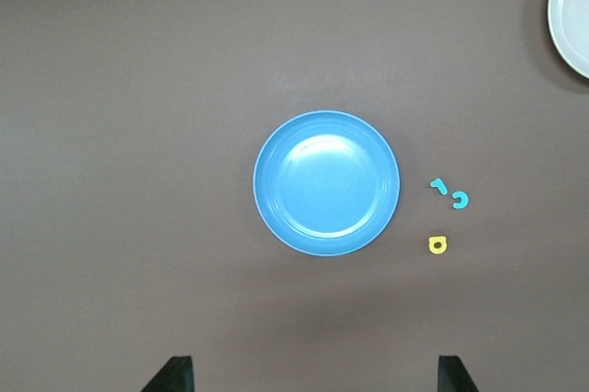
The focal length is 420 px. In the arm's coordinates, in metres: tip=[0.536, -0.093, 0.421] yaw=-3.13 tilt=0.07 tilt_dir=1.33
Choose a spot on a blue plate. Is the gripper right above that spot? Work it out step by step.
Blue plate: at (326, 172)
Spot straight below the gripper: (341, 206)
Offset right in the image ≈ -0.019 m
Offset up in the image ≈ 0.048 m
Image right, in the arm's axes = (cos(yaw), sin(yaw)) = (cos(-3.13), sin(-3.13)) = (-1.000, -0.012)
Image up, in the arm's axes = (-sin(yaw), cos(yaw)) = (0.012, -1.000)
Move = offset right · image right + offset up · image up = -0.019 · (-1.000, -0.012) + 0.048 · (0.012, -1.000) = (0.020, -0.048) m
New position = tip + move = (0.536, -0.093) + (0.020, -0.048) = (0.556, -0.141) m
Length of the move = √(0.020² + (-0.048)²) = 0.052 m
Lined up (within 0.02 m)? 0.052 ≥ 0.02, so no
